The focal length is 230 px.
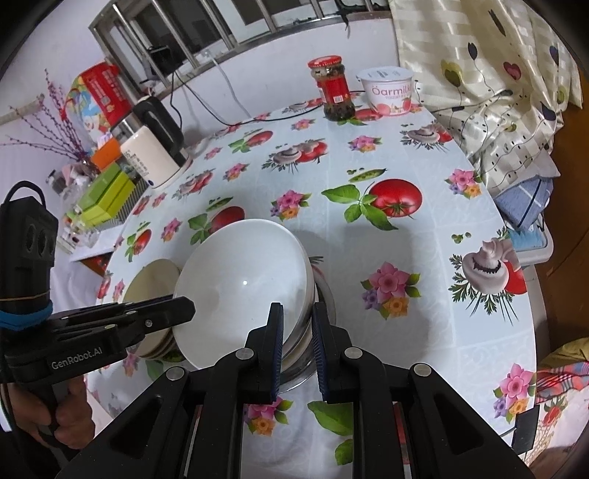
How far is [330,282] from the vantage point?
0.747 ft

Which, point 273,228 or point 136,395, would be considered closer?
point 273,228

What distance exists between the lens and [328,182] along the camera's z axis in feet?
1.010

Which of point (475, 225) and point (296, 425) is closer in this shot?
point (296, 425)

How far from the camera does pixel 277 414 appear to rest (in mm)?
171

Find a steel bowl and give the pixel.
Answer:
[326, 295]

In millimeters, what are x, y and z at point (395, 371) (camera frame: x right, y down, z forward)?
(39, 46, 71)

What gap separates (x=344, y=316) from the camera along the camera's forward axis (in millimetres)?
203

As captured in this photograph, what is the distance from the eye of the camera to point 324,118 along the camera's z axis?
43.1 centimetres

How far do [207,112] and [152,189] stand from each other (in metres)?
0.347

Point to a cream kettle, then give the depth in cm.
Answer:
(155, 158), 46.0 cm

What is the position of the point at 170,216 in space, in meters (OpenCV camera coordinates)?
(-0.258, -0.073, 0.422)

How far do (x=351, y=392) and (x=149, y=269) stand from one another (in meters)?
0.344

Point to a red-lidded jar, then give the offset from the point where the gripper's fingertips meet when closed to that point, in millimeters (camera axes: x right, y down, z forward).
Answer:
(333, 88), offset (73, -338, 211)

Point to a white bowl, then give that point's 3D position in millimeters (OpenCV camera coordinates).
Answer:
[243,280], at (-42, 25, 185)

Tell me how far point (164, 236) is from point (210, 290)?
0.285 meters

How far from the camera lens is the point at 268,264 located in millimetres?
172

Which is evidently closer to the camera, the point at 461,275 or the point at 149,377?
the point at 461,275

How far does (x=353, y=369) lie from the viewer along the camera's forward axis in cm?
7.2

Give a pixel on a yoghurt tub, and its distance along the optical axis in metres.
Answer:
[388,92], 0.315 metres

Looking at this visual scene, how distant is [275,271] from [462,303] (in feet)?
0.570

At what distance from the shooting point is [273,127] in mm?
483

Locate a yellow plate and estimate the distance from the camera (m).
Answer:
(155, 276), 0.296 m
